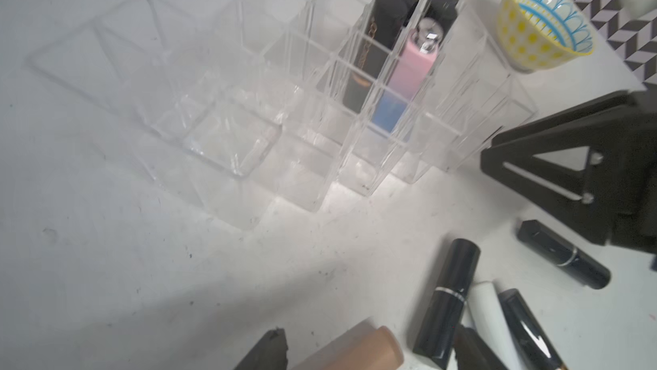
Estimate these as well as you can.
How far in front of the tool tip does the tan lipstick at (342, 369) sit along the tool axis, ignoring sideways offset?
20 millimeters
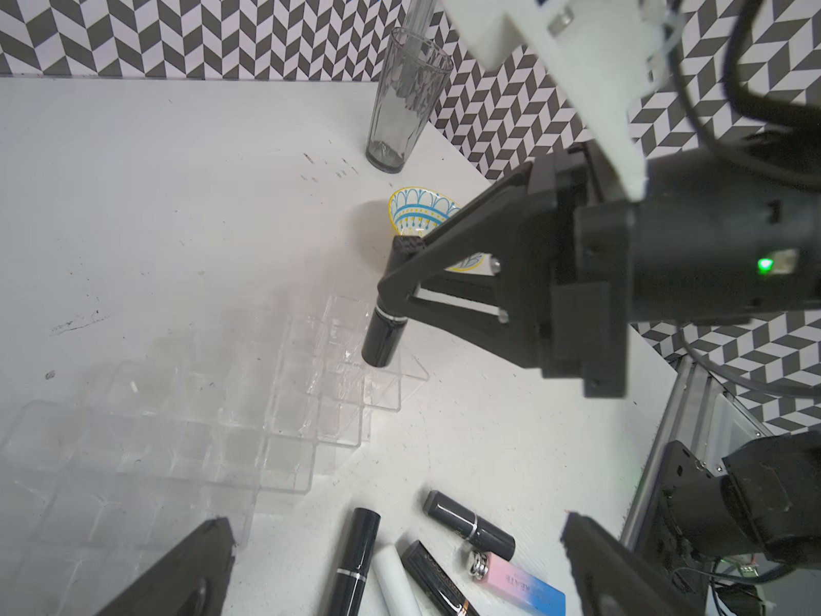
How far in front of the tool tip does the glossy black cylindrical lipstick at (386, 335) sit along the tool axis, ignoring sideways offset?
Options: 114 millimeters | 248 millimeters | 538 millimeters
114 millimeters
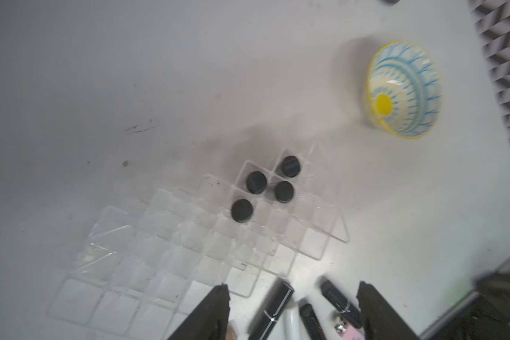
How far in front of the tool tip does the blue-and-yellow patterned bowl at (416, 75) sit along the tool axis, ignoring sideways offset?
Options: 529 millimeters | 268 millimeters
268 millimeters
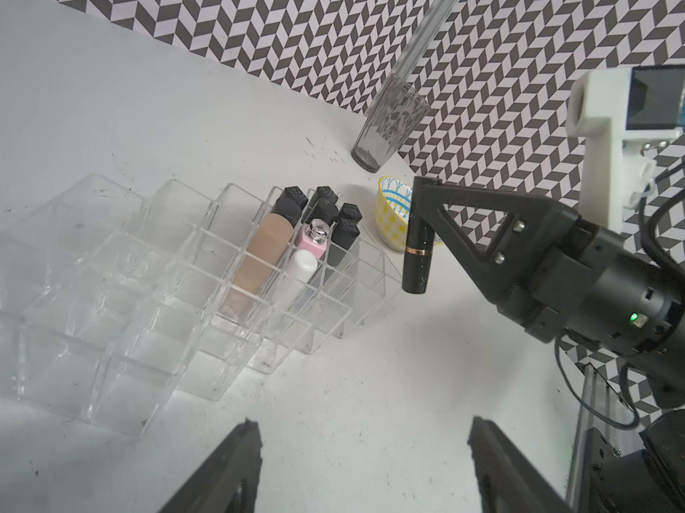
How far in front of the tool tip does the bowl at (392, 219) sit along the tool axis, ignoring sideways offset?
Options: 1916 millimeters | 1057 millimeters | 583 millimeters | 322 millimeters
322 millimeters
